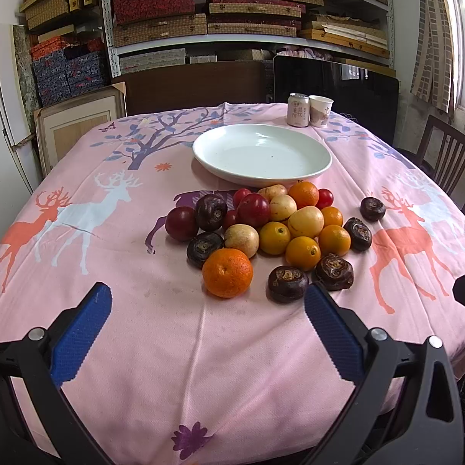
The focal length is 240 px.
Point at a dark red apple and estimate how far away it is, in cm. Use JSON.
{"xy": [254, 210], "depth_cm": 25.6}
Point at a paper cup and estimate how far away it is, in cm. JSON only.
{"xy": [320, 104], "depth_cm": 54.0}
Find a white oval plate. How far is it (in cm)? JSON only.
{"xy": [260, 156], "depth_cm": 43.6}
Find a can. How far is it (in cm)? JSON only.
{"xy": [298, 109], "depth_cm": 56.0}
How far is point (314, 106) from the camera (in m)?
0.555
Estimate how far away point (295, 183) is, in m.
0.320
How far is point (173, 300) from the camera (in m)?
0.222
